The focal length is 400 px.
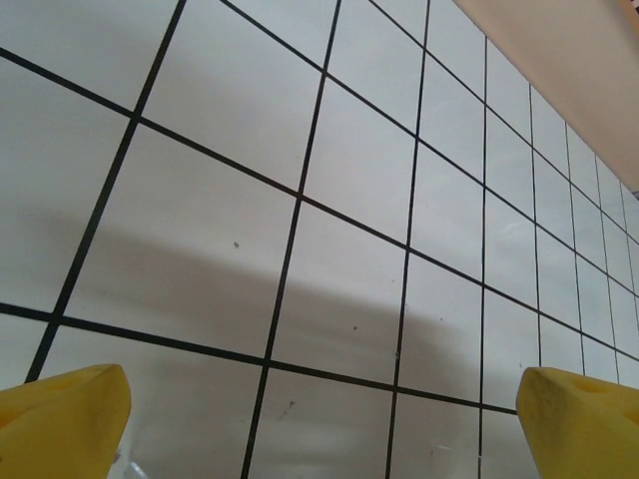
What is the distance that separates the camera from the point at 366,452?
0.24 metres

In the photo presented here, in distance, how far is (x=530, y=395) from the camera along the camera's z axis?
89mm

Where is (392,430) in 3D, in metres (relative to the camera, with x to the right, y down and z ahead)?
(0.048, 0.122, 0.253)

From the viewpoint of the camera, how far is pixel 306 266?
0.24 metres

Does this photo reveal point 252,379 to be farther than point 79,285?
Yes

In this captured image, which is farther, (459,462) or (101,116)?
(459,462)

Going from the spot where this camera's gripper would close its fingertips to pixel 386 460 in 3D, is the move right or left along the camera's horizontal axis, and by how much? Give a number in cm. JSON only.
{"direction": "right", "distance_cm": 4.2}

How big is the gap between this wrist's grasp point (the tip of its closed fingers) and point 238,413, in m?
0.12

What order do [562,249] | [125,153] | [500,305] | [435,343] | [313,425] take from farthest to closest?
[562,249] → [500,305] → [435,343] → [313,425] → [125,153]

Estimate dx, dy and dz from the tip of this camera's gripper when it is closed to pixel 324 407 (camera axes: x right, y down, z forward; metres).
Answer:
(0.003, 0.061, 0.132)

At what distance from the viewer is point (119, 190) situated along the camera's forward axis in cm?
18.2

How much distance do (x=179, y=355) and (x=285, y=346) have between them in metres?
0.06

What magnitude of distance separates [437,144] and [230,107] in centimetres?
19.9

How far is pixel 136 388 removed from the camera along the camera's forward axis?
0.17 meters

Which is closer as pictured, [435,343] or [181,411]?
[181,411]

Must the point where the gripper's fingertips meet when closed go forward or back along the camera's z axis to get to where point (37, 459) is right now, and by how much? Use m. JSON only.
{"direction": "back", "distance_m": 0.029}

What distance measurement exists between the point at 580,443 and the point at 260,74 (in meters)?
0.24

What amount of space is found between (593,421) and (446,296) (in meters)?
0.25

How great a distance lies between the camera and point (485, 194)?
1.251ft

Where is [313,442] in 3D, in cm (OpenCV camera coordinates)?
(-0.3, 11.1, 21.6)

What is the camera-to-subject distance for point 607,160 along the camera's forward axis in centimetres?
63.9

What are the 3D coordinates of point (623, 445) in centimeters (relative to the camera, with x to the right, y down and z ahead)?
(4.9, 3.3, 6.3)

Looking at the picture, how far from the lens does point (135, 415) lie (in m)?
0.17

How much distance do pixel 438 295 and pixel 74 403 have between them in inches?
10.73

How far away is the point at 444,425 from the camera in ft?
0.93

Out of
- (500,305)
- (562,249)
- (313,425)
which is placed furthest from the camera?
(562,249)

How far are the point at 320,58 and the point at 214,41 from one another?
8.2 centimetres
